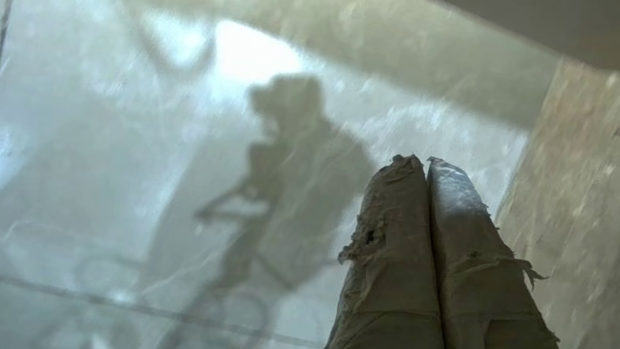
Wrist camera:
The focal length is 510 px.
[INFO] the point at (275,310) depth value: 63.4 cm
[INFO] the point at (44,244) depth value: 60.0 cm
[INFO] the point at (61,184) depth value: 58.8 cm
